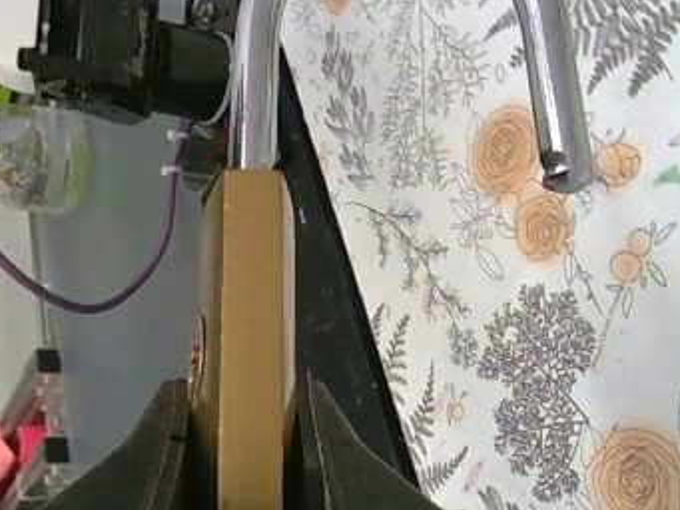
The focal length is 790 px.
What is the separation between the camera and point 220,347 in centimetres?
10.5

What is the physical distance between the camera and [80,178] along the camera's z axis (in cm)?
84.0

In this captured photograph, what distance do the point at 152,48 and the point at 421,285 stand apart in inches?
9.81

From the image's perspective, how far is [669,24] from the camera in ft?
0.97

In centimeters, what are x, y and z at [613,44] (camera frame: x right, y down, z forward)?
(10.2, -7.9, 31.2)

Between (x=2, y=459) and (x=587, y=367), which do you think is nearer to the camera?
(x=587, y=367)

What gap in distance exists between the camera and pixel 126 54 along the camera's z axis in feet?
1.55

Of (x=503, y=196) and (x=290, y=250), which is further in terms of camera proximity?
(x=503, y=196)

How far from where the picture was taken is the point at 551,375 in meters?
0.32

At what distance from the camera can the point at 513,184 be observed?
34.5 centimetres

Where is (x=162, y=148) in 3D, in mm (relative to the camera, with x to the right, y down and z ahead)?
(-154, -92, 670)

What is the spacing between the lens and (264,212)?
113 mm

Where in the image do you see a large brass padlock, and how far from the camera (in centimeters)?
(246, 349), 10.5 centimeters

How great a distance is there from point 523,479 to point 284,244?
0.24m

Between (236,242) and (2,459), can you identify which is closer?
(236,242)

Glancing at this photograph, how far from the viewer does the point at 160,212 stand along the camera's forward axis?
0.66m

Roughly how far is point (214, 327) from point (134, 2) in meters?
0.42

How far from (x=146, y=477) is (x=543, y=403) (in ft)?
0.82
